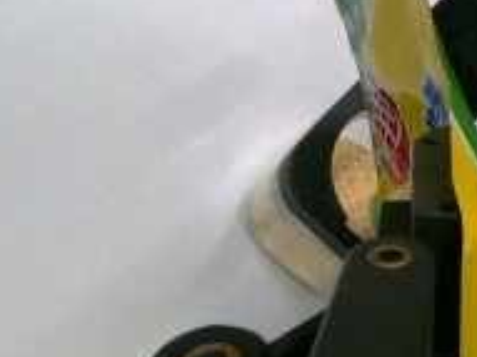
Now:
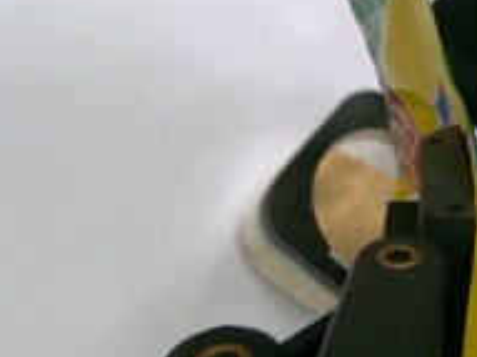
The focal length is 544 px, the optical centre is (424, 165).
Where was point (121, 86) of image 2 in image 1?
[131, 54]
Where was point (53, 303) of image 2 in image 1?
[55, 265]
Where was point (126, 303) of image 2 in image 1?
[128, 270]
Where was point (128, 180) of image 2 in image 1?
[135, 148]
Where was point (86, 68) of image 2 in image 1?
[97, 34]
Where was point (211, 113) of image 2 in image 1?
[219, 88]
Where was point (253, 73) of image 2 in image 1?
[262, 52]
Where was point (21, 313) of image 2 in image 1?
[22, 274]
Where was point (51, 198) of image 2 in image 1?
[57, 160]
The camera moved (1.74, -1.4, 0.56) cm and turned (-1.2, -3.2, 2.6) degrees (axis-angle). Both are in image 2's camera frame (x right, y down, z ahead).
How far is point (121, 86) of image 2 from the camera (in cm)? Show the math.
Same point in image 1: (131, 54)
Lens distortion: small
Without the rotation = (131, 54) rotated by (1.2, 3.2, -2.6) degrees = (163, 58)
Parallax in x = 163 − 121 = 42 px
Pixels from centre = 163 − 424 = -261 px
Depth = (focal length × move right − pixels from centre × move ahead) / parallax = (544 × 1.74 − (-261) × 0.56) / 42 = (946.56 − (-146.16)) / 42 = 1092.72 / 42 = 26.0 cm
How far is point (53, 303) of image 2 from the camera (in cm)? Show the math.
Same point in image 1: (55, 265)
Lens distortion: small
Without the rotation = (55, 265) rotated by (1.2, 3.2, -2.6) degrees = (103, 265)
Parallax in x = 103 − 53 = 50 px
Pixels from centre = 103 − 424 = -321 px
Depth = (focal length × move right − pixels from centre × move ahead) / parallax = (544 × 1.74 − (-321) × 0.56) / 50 = (946.56 − (-179.76)) / 50 = 1126.32 / 50 = 22.5 cm
